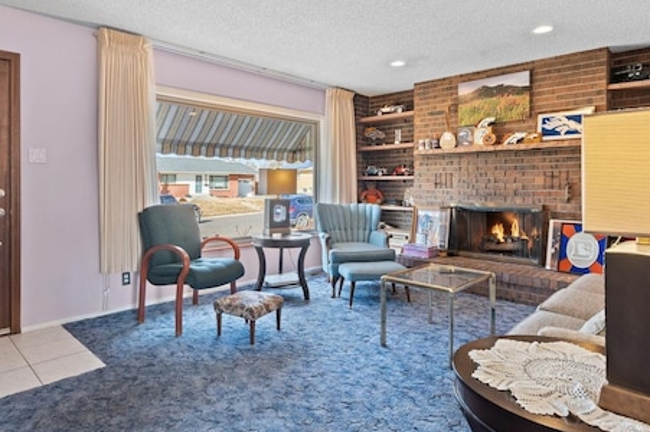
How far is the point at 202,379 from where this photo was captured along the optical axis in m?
2.54

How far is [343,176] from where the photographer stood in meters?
5.76

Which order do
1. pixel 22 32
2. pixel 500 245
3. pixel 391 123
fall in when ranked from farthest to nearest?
1. pixel 391 123
2. pixel 500 245
3. pixel 22 32

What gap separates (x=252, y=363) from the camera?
276 cm

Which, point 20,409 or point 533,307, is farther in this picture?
point 533,307

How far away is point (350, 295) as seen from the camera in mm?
4027

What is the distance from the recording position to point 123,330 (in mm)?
3278

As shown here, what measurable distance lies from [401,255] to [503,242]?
1.13 meters

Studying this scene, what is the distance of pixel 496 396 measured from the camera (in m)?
1.21

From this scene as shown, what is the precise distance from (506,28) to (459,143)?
1647 millimetres

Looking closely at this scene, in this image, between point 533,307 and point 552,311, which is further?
point 533,307

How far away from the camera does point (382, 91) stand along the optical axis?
5873mm

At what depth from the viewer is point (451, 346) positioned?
2.87 meters

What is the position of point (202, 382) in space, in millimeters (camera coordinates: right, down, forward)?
(-718, 960, 2503)

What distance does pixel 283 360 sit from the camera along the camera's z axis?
9.23 ft

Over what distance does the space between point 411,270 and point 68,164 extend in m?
2.93

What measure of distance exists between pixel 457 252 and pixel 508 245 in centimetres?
55

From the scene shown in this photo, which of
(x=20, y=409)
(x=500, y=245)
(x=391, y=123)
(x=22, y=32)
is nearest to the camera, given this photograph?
(x=20, y=409)

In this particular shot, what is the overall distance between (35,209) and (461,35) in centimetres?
382

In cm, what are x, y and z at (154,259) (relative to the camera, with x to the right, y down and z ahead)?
(-146, 37, 358)

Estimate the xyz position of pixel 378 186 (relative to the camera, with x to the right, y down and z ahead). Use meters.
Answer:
(0.79, -0.46, 6.32)

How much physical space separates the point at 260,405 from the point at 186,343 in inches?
40.0

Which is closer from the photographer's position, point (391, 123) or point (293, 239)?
point (293, 239)
